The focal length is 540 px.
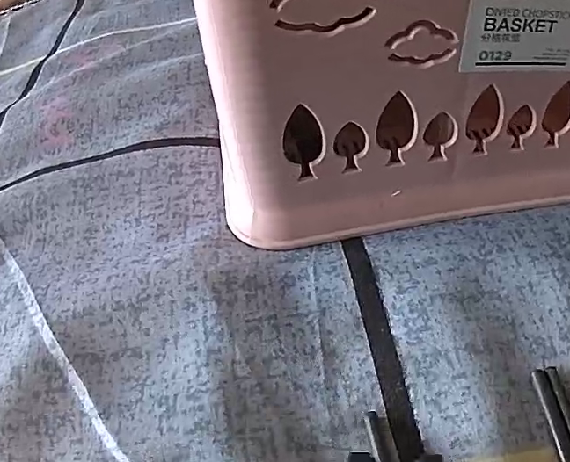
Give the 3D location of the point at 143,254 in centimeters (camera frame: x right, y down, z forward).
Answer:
(-4.8, 0.7, 18.0)

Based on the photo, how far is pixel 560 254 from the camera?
15.8 cm

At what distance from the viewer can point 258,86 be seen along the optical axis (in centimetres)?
14.3

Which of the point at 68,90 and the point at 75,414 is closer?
the point at 75,414

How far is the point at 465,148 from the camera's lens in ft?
0.541

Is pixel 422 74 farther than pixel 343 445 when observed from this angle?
Yes

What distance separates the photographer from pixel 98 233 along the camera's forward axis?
0.191 metres

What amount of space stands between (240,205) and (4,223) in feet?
0.346

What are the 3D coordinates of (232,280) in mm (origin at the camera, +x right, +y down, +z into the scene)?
(-16, 15, 164)

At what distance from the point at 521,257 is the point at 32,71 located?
12.24 inches

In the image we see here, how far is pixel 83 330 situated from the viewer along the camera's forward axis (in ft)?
0.519

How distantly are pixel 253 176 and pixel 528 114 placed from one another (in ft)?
0.292

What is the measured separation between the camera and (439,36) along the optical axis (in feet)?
0.446

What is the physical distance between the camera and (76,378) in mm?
146

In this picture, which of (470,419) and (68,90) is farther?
(68,90)

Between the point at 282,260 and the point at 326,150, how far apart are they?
0.036 metres

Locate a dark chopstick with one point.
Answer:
(384, 446)

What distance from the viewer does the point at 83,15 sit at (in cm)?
38.0
